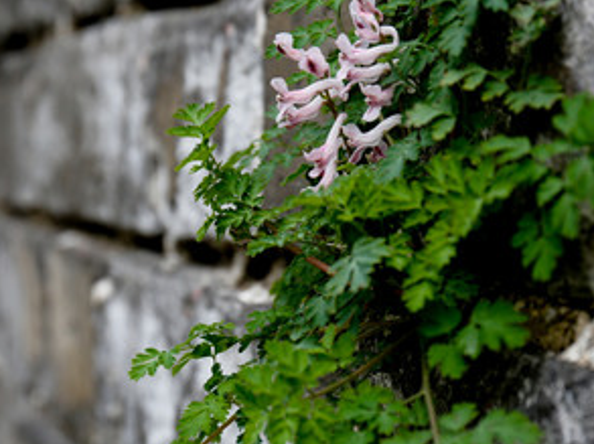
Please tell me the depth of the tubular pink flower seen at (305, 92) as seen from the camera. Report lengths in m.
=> roughly 0.462 m
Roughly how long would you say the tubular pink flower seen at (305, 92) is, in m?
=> roughly 0.021 m
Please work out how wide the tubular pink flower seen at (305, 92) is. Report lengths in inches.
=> roughly 0.2 in
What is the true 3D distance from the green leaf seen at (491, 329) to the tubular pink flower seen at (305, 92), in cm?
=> roughly 9.6 cm
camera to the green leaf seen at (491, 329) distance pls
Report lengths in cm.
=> roughly 41.8 cm
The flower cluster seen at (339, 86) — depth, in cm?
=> roughly 46.4 cm
